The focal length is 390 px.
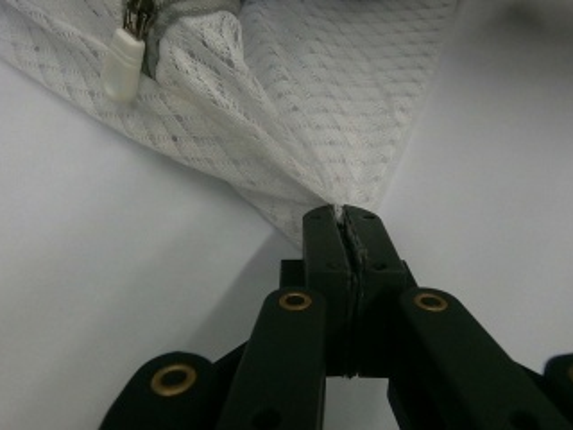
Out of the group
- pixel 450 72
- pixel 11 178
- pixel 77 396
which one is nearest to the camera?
pixel 77 396

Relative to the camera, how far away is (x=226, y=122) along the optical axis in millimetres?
105

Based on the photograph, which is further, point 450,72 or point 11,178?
point 450,72

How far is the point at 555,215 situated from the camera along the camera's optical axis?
0.128 m

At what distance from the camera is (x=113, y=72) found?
0.111 metres

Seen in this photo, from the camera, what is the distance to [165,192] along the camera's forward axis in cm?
12.4

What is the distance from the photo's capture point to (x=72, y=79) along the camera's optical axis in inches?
5.31

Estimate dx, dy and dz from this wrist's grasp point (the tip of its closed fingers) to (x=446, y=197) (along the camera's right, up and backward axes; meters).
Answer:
(0.038, 0.013, -0.013)

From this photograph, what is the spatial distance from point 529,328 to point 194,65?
0.124 m

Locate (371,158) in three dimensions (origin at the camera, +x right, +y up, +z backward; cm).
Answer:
(2.9, 1.9, -13.1)

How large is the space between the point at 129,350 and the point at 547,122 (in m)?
0.161

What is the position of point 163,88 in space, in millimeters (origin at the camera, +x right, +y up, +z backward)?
(-35, 36, -112)

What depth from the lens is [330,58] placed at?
0.145 m

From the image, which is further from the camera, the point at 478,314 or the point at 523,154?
the point at 523,154

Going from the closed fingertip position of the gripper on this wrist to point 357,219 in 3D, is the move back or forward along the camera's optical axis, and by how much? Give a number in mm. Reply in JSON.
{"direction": "back", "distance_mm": 22}

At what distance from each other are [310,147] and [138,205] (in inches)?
2.22

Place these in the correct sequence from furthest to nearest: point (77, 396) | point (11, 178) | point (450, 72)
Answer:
1. point (450, 72)
2. point (11, 178)
3. point (77, 396)

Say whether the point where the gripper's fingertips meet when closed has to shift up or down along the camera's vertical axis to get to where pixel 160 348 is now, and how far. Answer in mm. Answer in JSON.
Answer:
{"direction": "down", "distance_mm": 29}

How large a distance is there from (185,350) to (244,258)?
3.0 cm

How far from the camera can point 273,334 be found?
0.060m

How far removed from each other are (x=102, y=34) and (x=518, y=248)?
5.95 inches

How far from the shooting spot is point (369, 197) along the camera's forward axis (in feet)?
0.397

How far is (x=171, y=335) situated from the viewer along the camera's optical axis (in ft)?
0.355

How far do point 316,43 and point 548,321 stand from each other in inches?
4.89

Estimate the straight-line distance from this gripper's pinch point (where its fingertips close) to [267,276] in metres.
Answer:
0.023

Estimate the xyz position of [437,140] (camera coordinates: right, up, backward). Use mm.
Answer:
(53, 26, -134)
